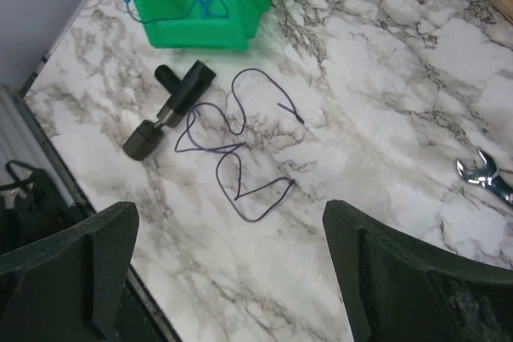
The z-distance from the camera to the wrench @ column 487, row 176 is 238 mm.
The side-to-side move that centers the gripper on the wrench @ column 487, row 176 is 183 mm right.
